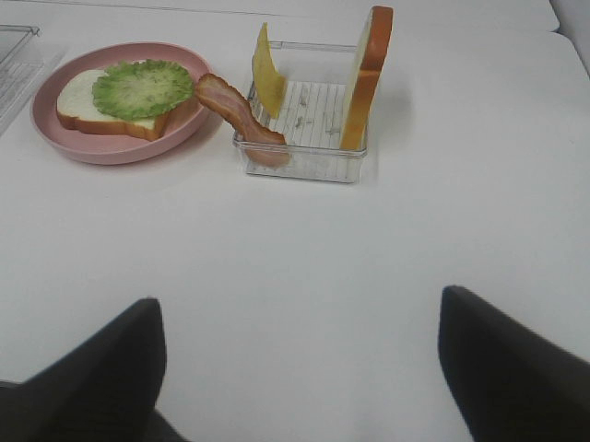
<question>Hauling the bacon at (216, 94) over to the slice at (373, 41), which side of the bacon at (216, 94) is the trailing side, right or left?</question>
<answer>Left</answer>
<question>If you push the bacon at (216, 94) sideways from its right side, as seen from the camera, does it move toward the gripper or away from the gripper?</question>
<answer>Away from the gripper</answer>
